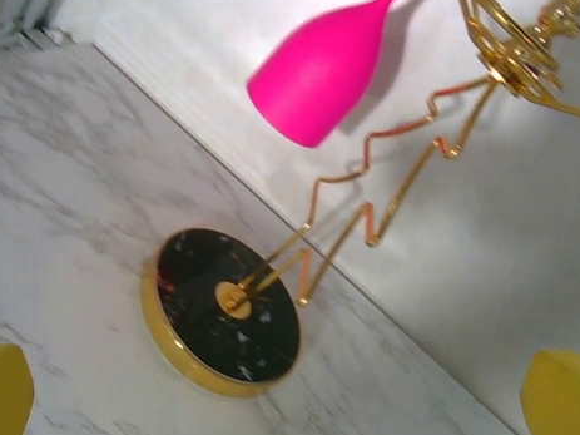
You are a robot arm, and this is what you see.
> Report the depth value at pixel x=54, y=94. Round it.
About 18 in.
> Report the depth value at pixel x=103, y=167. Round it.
About 17 in.
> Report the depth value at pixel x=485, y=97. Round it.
About 11 in.
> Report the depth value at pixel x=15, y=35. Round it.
About 20 in.
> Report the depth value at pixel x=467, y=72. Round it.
About 19 in.
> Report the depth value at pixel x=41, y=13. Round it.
About 21 in.
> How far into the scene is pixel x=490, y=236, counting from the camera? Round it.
About 21 in.
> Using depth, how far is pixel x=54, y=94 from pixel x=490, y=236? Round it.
About 19 in.
